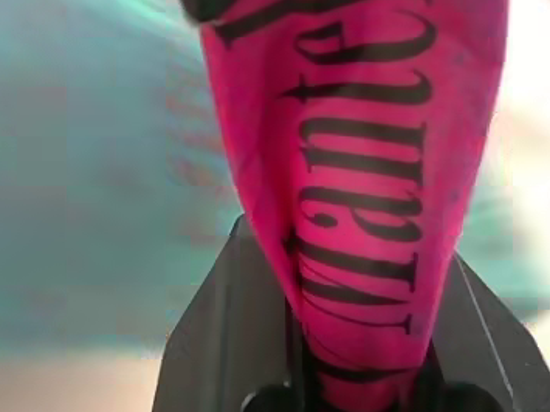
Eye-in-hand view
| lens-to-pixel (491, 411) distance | 6 cm. |
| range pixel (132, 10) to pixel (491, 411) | 24 cm. |
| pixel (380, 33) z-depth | 5 cm. |
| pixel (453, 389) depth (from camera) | 6 cm. |
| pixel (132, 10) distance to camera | 26 cm. |
